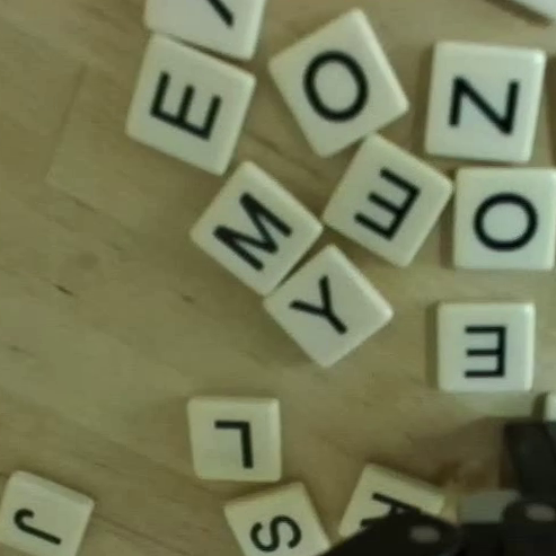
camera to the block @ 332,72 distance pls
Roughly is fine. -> 14 centimetres
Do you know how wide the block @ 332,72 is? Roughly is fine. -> 2 centimetres
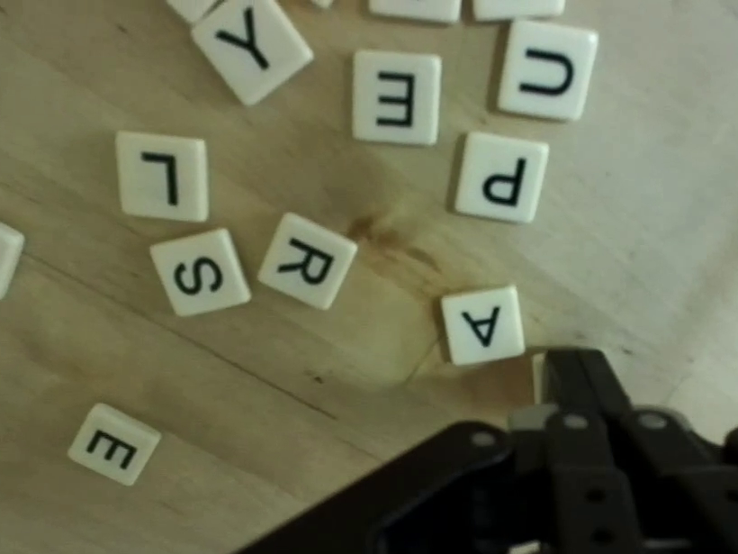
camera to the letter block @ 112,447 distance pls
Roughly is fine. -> 18 centimetres
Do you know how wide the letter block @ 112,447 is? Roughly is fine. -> 2 centimetres
